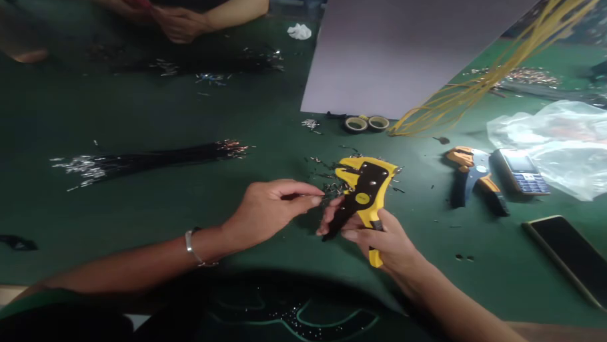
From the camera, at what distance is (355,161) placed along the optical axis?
0.882 feet

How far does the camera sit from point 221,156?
383 mm

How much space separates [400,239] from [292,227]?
0.156 meters

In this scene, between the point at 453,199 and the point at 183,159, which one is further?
the point at 453,199

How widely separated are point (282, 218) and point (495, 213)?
41.2 cm

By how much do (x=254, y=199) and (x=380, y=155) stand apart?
0.309m

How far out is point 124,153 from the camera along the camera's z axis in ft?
1.165

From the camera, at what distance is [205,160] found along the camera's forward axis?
37.3 cm

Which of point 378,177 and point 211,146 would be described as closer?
point 378,177

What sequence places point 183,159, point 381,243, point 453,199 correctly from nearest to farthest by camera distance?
point 381,243, point 183,159, point 453,199

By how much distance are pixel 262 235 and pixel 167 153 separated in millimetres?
293

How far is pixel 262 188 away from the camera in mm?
226

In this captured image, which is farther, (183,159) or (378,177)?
(183,159)

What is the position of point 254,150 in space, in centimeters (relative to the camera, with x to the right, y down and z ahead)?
(-9.6, -5.0, 39.9)

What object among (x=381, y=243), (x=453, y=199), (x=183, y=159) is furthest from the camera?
(x=453, y=199)

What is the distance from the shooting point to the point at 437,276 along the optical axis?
0.264 m

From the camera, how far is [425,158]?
0.459 metres

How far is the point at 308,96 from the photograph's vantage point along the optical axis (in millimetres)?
423

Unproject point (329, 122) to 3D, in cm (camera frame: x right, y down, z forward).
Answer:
(5.2, -13.7, 46.9)

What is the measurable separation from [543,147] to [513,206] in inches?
7.74

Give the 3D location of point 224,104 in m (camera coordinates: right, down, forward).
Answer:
(-0.175, -0.189, 0.447)

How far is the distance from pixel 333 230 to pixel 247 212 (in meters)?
0.149

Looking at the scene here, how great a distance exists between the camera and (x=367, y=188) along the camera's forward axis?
0.260 meters
